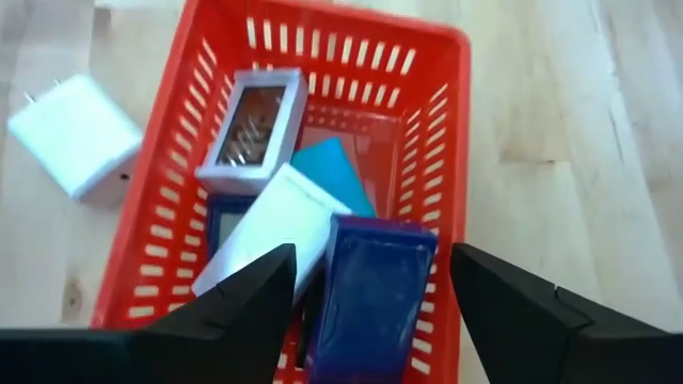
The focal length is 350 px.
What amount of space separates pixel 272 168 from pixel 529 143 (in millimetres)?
149

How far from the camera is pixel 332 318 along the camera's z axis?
108 mm

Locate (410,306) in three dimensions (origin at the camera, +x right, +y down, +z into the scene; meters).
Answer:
(0.021, 0.036, 0.111)

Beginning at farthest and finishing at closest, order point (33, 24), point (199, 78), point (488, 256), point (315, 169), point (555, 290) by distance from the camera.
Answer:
point (33, 24) → point (315, 169) → point (199, 78) → point (488, 256) → point (555, 290)

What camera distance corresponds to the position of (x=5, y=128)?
0.541 ft

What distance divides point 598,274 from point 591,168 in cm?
6.1

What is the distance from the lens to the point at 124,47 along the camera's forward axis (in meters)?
0.18

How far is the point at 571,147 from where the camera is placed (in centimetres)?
20.1

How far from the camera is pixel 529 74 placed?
0.21 m

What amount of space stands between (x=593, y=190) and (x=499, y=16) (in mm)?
121

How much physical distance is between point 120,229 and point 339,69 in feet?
0.37

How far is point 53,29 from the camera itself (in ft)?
0.59

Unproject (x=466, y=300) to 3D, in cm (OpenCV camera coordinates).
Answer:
(3.4, 2.9, 9.5)

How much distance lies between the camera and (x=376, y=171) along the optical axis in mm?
181

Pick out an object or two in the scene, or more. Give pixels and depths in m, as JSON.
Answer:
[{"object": "white block", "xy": [271, 223], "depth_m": 0.126}, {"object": "white charger", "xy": [78, 134], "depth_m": 0.142}, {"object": "dark blue block", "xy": [367, 288], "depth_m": 0.109}, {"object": "red basket", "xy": [448, 160], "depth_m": 0.131}, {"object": "grey framed box", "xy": [254, 127], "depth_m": 0.152}]

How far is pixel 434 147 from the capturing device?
14.5cm

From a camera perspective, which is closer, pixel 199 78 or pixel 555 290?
pixel 555 290

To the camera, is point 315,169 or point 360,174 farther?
point 360,174
